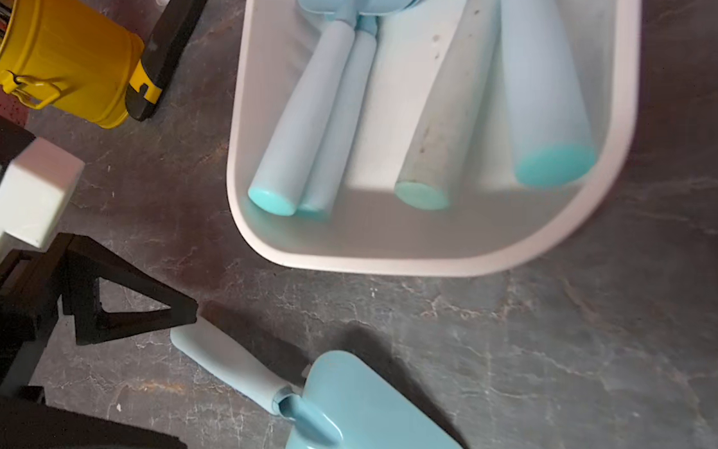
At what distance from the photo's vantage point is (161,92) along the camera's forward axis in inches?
14.45

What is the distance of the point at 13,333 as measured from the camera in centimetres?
17.1

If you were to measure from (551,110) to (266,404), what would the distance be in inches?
7.13

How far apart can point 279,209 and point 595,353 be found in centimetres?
14.6

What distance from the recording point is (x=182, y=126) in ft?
1.138

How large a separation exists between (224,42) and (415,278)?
0.238 metres

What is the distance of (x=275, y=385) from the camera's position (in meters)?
0.228

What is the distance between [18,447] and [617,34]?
0.230 m

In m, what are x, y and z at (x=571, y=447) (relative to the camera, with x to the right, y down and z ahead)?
(0.083, 0.084, 0.189)

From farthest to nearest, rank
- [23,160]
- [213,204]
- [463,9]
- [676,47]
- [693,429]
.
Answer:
[213,204] → [463,9] → [676,47] → [693,429] → [23,160]

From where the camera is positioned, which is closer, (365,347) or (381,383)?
(381,383)

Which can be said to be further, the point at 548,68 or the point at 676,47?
the point at 676,47

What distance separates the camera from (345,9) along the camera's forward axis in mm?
249

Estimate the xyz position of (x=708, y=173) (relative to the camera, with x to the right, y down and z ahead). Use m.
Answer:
(0.126, -0.016, 0.190)

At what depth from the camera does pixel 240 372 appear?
240mm

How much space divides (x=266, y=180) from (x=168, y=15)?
0.800ft

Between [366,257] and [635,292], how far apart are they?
0.106 m

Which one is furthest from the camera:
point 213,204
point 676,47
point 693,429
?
point 213,204

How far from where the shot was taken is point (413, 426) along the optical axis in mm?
206

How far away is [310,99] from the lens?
227 millimetres

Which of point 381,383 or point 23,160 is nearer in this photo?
point 23,160

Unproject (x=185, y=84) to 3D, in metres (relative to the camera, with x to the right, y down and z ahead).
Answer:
(-0.149, -0.111, 0.355)

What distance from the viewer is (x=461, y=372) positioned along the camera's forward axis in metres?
0.213
